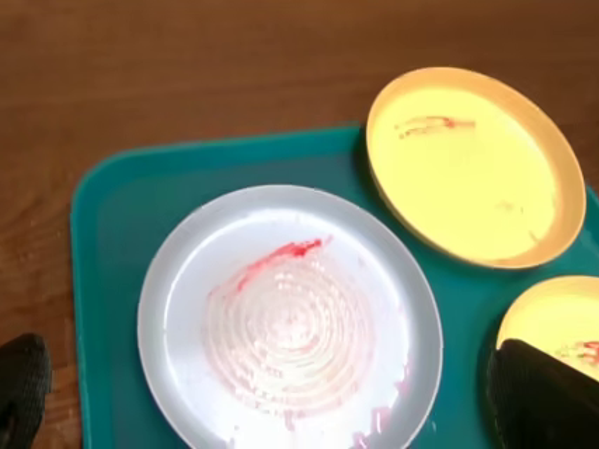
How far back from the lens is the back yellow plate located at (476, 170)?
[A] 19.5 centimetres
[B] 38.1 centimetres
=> [B] 38.1 centimetres
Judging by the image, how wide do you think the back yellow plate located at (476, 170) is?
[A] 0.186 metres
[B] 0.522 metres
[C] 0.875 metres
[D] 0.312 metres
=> [A] 0.186 metres
